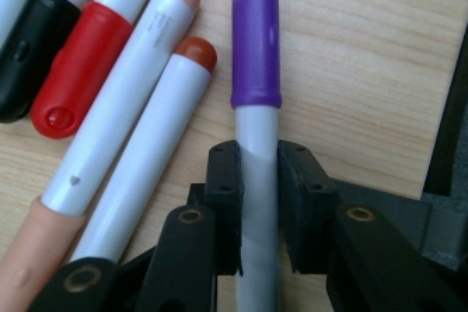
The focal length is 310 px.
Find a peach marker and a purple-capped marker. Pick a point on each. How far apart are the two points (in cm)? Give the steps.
Peach marker: at (108, 144), depth ≈ 10.2 cm
Purple-capped marker: at (257, 108), depth ≈ 8.4 cm
Gap across the image ≈ 4.9 cm
Depth gap = 10.2 − 8.4 = 1.8 cm
Straight-line distance = √(gap across the image² + depth gap²) = √(4.9² + 1.8²) = 5.2 cm
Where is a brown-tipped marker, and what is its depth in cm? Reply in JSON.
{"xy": [159, 144], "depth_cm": 10.2}
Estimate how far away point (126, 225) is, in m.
0.102
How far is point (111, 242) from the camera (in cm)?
10.0
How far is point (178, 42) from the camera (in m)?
0.107
